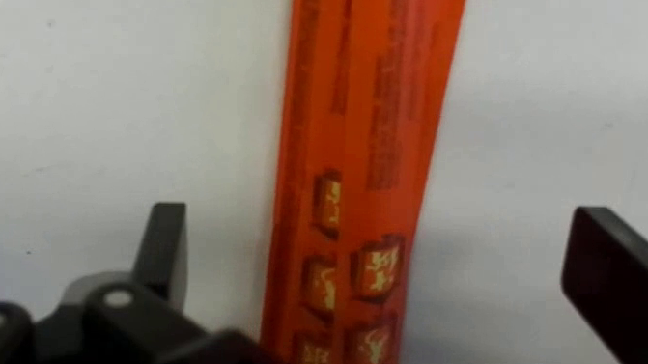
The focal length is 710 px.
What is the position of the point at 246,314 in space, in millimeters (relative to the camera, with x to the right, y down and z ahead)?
(-26, 44, 238)

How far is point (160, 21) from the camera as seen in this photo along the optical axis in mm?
200

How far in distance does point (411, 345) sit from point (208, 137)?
99 mm

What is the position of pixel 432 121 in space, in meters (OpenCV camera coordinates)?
(0.031, -0.018, 0.210)

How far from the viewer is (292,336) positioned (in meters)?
0.223

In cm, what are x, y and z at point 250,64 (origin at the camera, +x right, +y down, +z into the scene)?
(-2.2, -3.5, 20.6)

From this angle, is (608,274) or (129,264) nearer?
(608,274)

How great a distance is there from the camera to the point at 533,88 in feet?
0.702

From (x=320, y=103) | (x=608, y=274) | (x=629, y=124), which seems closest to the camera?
(x=608, y=274)

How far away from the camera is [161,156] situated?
0.215 meters

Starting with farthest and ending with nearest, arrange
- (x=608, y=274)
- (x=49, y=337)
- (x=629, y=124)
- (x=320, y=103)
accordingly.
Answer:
(x=629, y=124) → (x=320, y=103) → (x=608, y=274) → (x=49, y=337)

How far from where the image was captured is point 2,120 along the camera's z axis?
8.20 inches

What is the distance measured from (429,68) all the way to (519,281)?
0.080 meters

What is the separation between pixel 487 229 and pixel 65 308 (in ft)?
0.481

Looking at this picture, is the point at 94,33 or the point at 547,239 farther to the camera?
the point at 547,239

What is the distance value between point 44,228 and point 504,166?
146 mm

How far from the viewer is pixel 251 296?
235mm

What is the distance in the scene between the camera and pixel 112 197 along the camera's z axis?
22.0 centimetres

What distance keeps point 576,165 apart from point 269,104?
0.309 ft

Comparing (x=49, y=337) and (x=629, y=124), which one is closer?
(x=49, y=337)

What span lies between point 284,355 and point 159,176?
0.227 ft

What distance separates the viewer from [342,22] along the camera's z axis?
190 mm

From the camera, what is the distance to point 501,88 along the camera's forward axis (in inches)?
8.40
